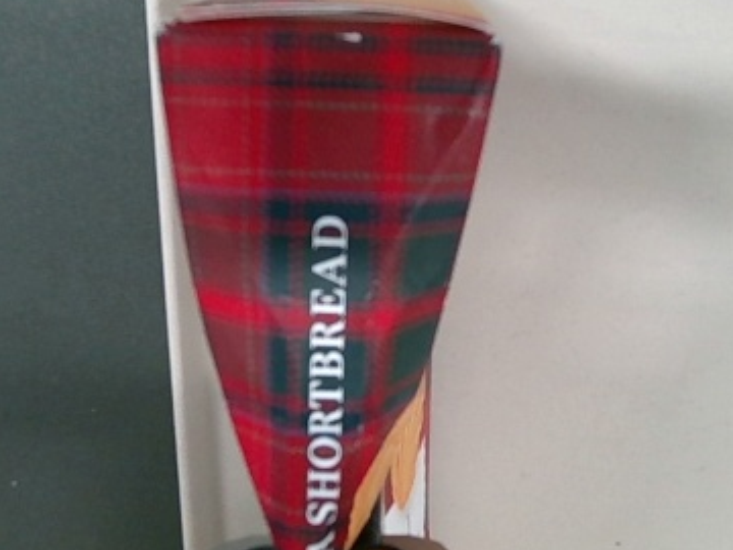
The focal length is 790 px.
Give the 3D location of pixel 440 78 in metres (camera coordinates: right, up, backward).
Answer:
(0.009, 0.024, -0.095)

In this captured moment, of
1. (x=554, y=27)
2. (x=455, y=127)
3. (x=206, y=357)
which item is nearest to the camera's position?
(x=455, y=127)

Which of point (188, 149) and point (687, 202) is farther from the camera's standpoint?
point (687, 202)

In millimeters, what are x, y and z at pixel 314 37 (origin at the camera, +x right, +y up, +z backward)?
(-6, 28, -92)

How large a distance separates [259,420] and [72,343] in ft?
0.447

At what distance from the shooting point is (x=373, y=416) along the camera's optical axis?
0.106 metres

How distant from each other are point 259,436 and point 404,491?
70 mm

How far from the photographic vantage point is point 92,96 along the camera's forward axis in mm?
201

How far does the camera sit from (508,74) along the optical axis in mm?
200

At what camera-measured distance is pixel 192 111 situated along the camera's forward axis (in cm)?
9.8

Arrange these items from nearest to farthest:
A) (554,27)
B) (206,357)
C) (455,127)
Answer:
(455,127) → (554,27) → (206,357)

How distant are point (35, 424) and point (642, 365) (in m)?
0.178

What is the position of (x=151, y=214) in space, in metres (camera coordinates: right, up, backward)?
(-0.057, 0.016, -0.212)

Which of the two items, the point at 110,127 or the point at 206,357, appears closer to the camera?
the point at 110,127

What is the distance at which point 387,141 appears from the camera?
9.5cm

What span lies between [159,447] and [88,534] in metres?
0.039

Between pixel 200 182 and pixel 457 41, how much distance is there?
0.036 metres

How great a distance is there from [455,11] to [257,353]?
115mm

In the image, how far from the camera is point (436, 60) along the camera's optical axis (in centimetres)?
9.4

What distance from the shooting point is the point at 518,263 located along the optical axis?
8.58 inches

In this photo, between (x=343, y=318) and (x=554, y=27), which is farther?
(x=554, y=27)

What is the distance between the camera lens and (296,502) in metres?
0.109

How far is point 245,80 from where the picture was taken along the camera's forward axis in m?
0.094
